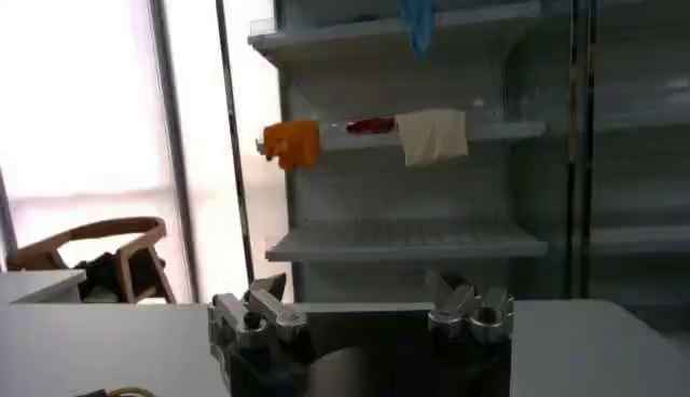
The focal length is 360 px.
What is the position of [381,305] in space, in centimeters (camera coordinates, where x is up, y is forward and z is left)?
(-17.8, 63.3, -5.7)

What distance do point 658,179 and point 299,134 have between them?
3.899ft

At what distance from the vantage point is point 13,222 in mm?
2224

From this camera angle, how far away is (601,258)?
1.20 m

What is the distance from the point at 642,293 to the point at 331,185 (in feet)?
3.98

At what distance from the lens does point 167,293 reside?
1.77 m

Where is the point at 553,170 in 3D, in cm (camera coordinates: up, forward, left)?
(10.3, 105.6, -60.9)

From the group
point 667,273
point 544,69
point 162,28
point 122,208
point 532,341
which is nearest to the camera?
point 532,341

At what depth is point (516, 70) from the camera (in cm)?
130.3

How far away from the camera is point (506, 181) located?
143.4 cm

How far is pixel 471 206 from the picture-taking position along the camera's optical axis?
1477mm

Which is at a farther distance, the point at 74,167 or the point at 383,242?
the point at 74,167

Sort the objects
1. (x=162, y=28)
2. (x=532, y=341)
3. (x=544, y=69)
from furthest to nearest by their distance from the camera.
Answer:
(x=162, y=28)
(x=544, y=69)
(x=532, y=341)

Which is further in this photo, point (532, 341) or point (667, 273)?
point (667, 273)

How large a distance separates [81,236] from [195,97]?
968mm

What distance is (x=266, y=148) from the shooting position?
1.19m

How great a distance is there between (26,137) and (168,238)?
1068mm

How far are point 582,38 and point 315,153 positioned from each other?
791 mm

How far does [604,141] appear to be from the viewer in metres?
1.16

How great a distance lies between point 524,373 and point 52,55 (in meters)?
2.63

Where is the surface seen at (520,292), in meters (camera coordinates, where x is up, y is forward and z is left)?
(-0.340, 1.384, -0.666)

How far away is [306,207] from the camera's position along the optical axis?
1.59m
